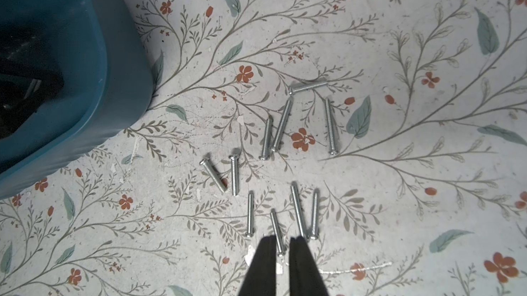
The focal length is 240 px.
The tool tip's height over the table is 0.108 meters.
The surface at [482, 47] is 0.000 meters above the table.
